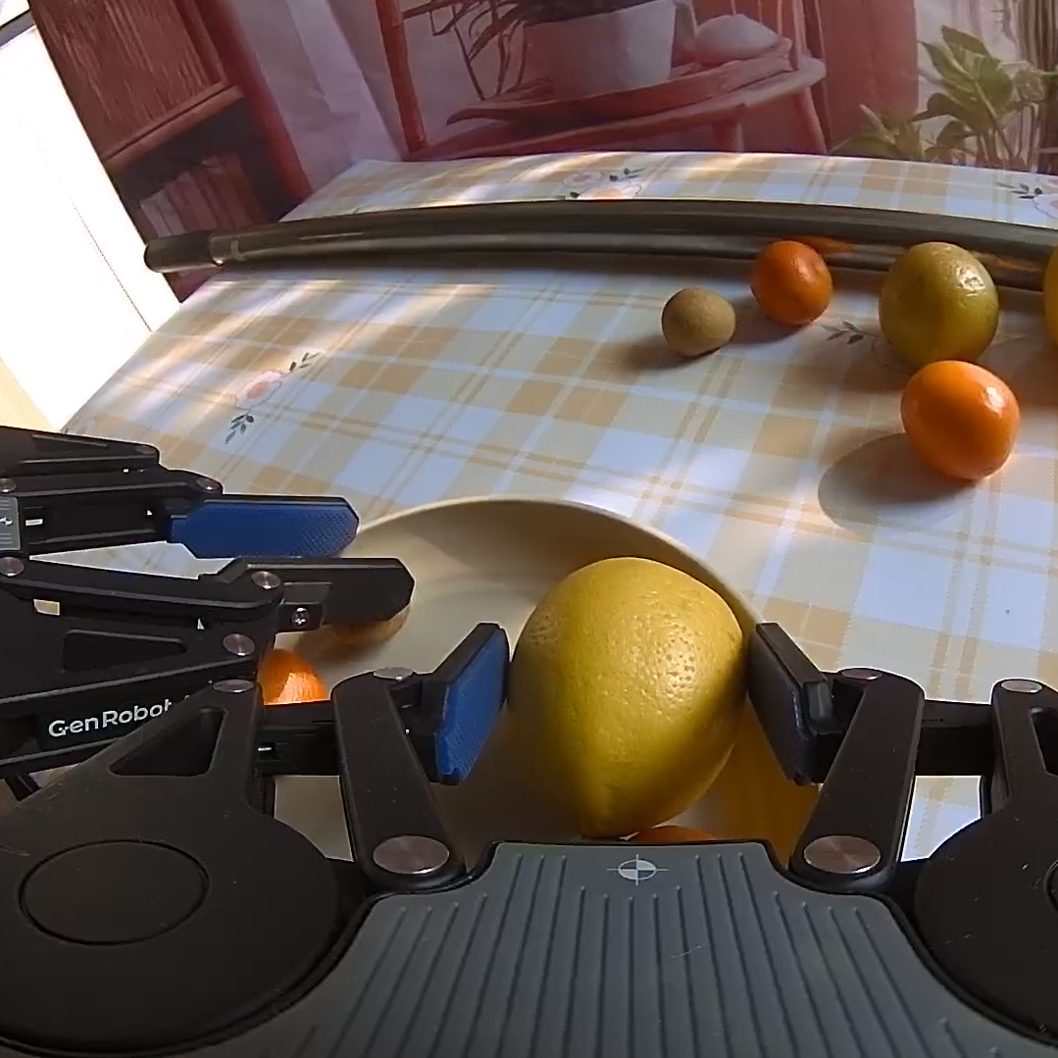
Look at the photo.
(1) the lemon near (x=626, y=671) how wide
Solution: ~4.4 centimetres
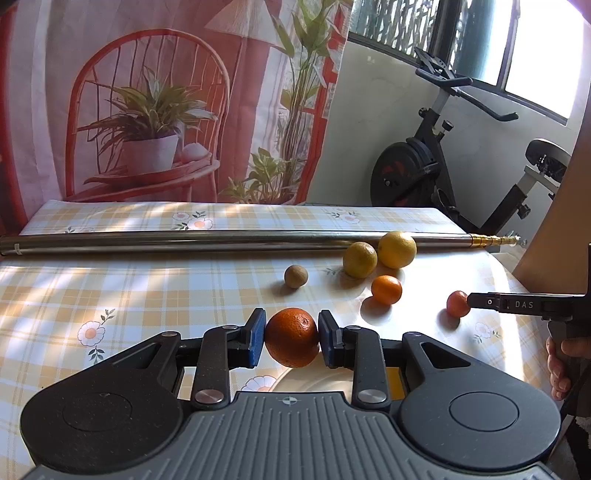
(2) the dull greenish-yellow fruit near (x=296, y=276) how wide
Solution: ~2.8 centimetres
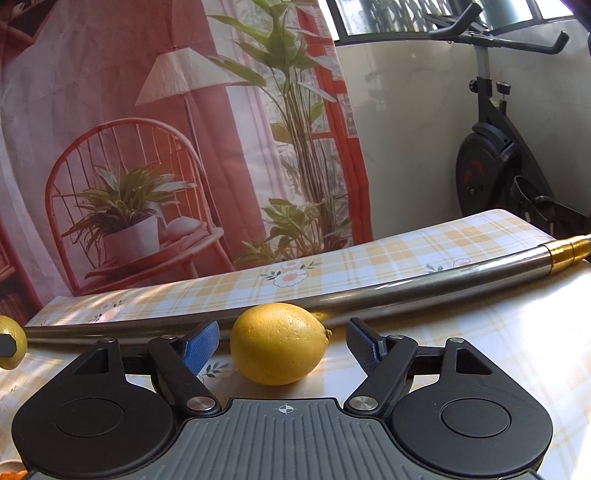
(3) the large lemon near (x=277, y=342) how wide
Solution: ~5.8 centimetres
